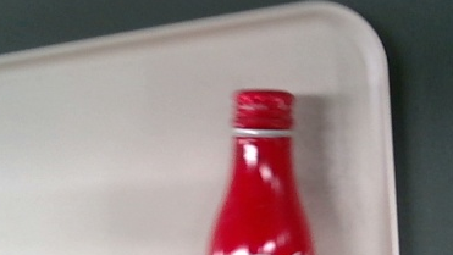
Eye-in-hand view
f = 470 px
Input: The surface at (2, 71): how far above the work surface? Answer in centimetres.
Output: 0.0 centimeters
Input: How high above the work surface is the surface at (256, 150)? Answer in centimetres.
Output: 4.4 centimeters
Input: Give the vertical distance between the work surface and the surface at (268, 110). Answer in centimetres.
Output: 4.2 centimeters
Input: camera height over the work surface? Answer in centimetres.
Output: 25.7 centimeters
